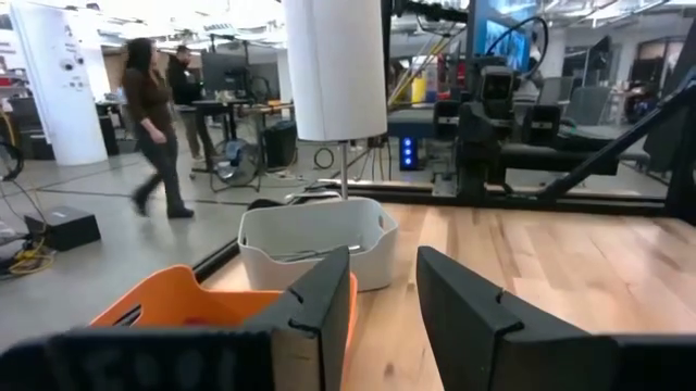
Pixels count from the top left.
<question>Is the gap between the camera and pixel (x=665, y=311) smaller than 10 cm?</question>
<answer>No.</answer>
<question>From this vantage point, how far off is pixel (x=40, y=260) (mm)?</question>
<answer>2250</answer>
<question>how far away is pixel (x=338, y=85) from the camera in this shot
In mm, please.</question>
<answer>520</answer>
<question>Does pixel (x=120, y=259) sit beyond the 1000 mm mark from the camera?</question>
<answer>Yes.</answer>
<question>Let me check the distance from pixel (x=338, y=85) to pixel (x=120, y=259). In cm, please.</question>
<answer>226.8</answer>
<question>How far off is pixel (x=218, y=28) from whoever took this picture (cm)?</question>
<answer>419.0</answer>
